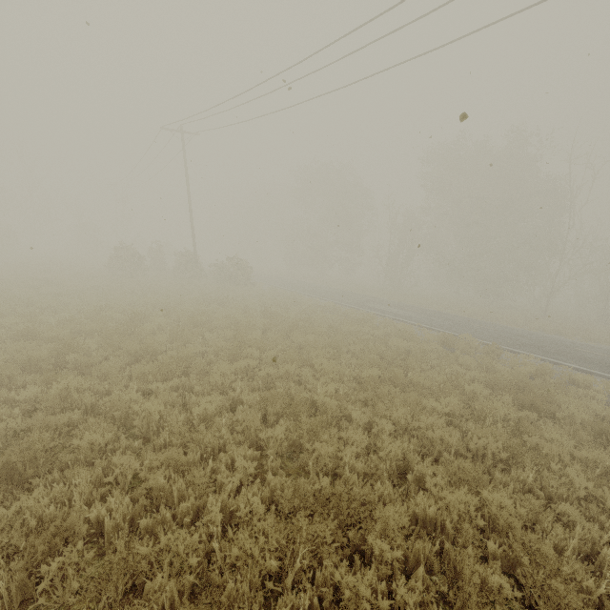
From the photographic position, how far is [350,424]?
6438 millimetres

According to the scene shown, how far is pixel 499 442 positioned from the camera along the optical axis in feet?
17.8

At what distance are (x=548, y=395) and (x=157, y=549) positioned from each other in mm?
9487

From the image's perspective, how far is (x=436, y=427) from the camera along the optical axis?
20.0 feet

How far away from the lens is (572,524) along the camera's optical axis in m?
4.42

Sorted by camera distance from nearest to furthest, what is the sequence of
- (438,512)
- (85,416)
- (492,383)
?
(438,512)
(85,416)
(492,383)

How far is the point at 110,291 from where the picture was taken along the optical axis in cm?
1659

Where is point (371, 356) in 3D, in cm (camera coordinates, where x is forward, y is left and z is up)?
(1016, -221, -173)

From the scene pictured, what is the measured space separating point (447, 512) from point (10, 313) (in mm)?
15332

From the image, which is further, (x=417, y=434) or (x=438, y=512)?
(x=417, y=434)

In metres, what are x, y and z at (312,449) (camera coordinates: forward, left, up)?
(5.54, -0.13, -2.62)

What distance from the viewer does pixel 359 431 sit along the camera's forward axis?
5.58 metres

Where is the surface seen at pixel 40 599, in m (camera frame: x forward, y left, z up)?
(2.78, 2.41, -2.69)

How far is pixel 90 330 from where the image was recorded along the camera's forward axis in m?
9.98

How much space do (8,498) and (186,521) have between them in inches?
95.2

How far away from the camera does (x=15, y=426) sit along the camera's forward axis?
4.97m

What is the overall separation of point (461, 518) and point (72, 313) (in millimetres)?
14362

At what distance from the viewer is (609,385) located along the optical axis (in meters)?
10.6

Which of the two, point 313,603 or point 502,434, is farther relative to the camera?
point 502,434

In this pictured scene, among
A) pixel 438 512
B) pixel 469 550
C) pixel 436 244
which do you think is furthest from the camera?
pixel 436 244

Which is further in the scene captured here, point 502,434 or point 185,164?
point 185,164

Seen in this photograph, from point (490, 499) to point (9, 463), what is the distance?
659cm
